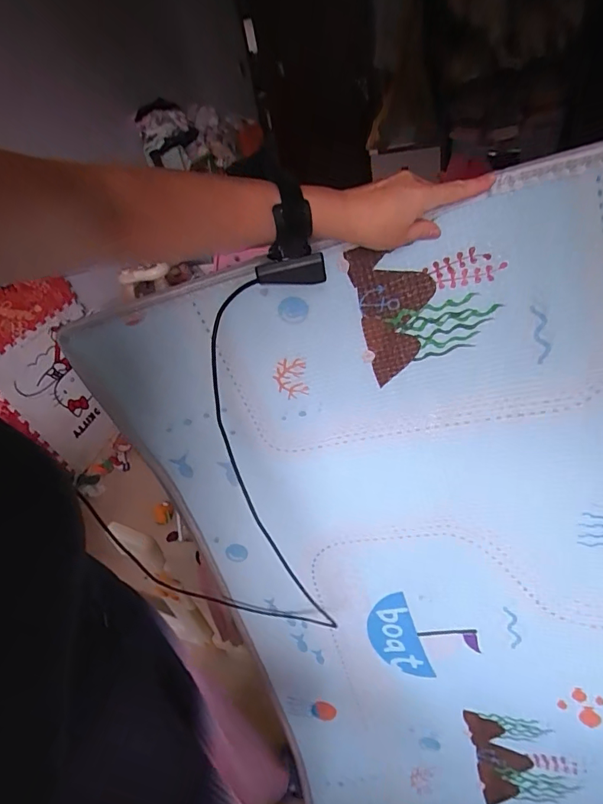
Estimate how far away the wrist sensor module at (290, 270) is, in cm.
47.4
